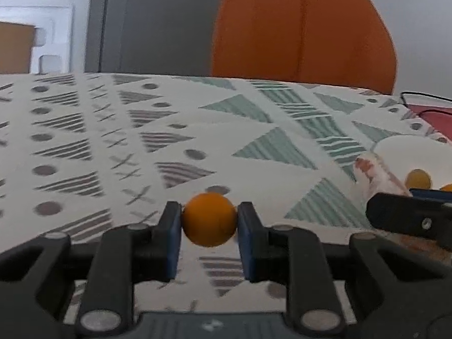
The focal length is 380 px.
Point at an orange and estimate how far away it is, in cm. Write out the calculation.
Pixel: (208, 216)
Opposite edges: (209, 192), (209, 246)
Apparent span = 246 - 192 = 54 px
Real span ≈ 2.2 cm
Depth = focal length × real span / apparent span = 380 × 2.2 / 54 = 15.5 cm
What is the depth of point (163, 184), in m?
0.274
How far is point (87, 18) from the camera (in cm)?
150.0
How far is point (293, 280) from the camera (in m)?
0.074
